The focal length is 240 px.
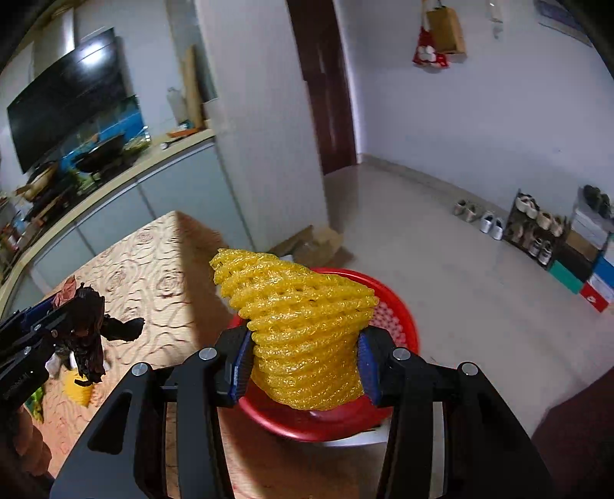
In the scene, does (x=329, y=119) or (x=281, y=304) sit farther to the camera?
(x=329, y=119)

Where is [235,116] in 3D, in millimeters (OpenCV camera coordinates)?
(-224, -435, 646)

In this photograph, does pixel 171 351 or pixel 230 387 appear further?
pixel 171 351

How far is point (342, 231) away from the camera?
1.422 m

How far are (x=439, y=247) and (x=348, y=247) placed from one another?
1.731ft

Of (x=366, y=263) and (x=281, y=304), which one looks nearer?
(x=281, y=304)

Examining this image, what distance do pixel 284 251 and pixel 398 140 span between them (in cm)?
142.7

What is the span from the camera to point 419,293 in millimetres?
992

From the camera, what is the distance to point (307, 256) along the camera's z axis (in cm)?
97.5

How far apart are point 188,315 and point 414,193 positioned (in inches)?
68.29

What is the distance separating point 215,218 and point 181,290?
0.830m

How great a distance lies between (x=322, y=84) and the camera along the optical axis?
1.574 m

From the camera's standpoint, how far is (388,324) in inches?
10.32

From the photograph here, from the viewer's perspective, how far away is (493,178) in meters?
1.150

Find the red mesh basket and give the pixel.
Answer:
(399, 326)

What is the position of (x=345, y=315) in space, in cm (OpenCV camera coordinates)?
(1.7, 2.6, 9.6)

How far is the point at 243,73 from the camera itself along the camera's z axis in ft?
1.881

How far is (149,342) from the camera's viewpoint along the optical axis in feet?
0.800

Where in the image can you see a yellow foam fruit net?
(303,326)
